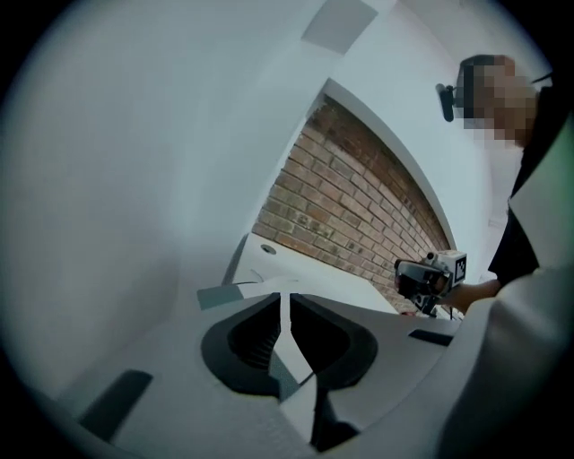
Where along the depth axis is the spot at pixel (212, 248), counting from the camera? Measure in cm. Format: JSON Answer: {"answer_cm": 36.6}
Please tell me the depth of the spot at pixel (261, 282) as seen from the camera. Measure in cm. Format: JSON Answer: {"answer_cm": 31.3}
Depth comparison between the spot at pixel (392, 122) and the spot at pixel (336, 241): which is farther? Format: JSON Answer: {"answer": "spot at pixel (336, 241)"}
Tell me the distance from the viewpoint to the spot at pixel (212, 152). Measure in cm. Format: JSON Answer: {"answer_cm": 26.6}
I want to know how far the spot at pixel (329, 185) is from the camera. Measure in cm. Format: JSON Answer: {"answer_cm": 56.8}
